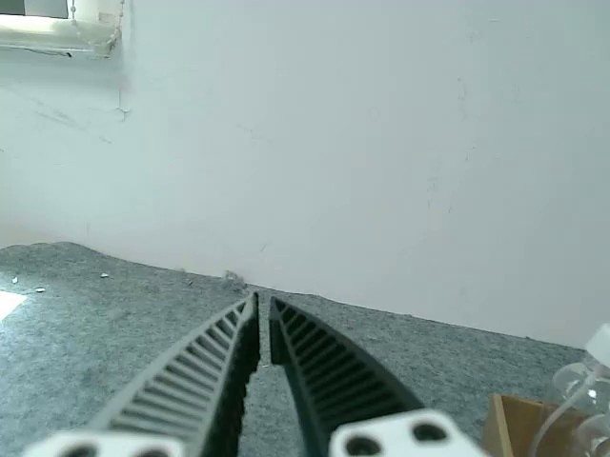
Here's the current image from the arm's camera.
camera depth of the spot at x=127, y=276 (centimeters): 51.4
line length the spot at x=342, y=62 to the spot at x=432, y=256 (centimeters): 22.2
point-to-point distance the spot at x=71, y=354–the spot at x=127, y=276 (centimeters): 15.4
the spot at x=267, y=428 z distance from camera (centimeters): 31.0
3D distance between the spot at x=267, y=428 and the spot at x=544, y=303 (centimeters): 32.1
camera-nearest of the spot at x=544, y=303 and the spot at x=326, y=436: spot at x=326, y=436
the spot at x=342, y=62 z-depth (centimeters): 42.5
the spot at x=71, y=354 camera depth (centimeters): 36.8
